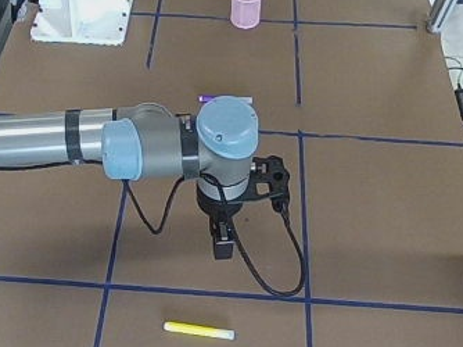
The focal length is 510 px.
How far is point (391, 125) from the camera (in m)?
1.26
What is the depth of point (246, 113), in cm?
61.9
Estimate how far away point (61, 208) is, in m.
1.12
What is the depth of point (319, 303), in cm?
100.8
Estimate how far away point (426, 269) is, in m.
1.04
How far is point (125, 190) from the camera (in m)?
1.16
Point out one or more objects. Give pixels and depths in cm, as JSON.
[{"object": "yellow highlighter pen", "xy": [178, 328], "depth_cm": 97.1}, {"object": "pink mesh pen holder", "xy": [246, 4], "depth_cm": 138.3}]
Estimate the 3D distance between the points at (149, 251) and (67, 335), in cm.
22.1
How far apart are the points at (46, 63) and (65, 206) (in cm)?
44.8
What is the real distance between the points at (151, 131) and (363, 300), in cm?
62.8
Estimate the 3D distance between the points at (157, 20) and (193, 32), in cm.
11.6
